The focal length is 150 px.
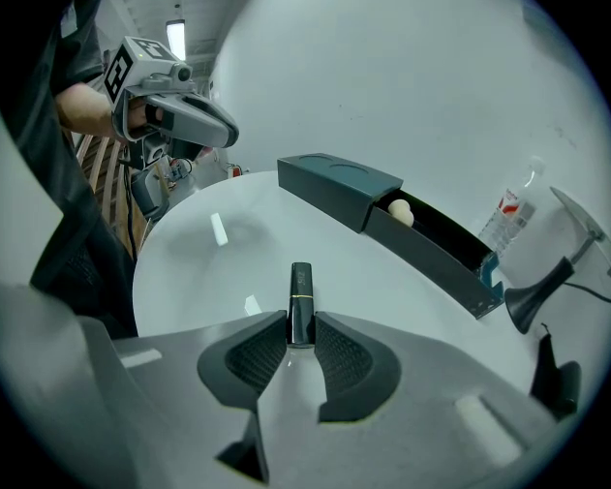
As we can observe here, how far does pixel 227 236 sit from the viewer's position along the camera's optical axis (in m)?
0.22

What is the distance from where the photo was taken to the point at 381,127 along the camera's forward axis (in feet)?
1.02

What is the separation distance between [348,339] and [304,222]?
0.21 m

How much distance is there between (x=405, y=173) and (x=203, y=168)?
4.69 meters

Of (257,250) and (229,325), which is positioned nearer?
(229,325)

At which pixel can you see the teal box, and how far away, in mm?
(334, 186), 228 mm

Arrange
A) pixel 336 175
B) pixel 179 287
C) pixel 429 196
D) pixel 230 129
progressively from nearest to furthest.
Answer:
pixel 230 129 < pixel 179 287 < pixel 336 175 < pixel 429 196

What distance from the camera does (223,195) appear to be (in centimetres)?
32.7

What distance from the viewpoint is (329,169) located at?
0.26 m

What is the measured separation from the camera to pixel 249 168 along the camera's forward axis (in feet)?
4.55

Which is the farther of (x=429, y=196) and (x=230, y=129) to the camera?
(x=429, y=196)

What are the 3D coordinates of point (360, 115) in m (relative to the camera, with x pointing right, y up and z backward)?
(0.168, 0.384, -0.336)

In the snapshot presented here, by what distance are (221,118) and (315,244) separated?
0.662 ft

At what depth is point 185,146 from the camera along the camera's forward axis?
0.455ft

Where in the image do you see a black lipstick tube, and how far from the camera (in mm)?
(299, 293), 129 mm

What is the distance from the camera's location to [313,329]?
113 millimetres

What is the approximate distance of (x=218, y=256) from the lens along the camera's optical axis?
0.641ft

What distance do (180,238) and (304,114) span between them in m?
0.66

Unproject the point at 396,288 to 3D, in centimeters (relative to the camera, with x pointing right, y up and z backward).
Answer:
(11.5, -5.6, -16.5)
